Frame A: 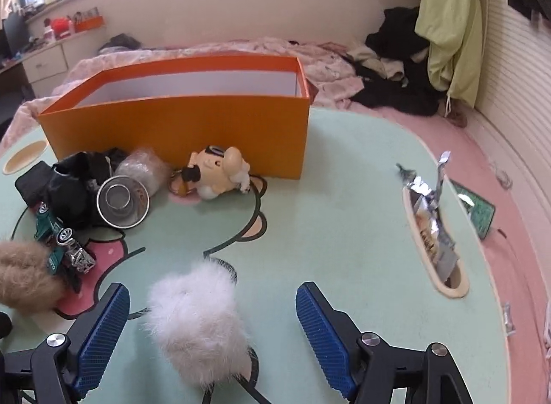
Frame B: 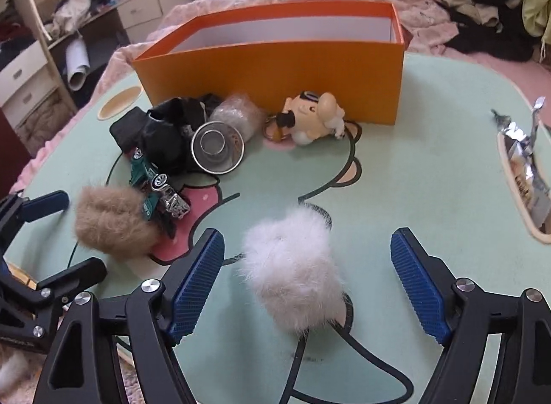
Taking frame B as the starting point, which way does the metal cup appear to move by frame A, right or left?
Left.
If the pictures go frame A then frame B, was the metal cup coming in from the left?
Yes.
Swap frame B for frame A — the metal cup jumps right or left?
Left.
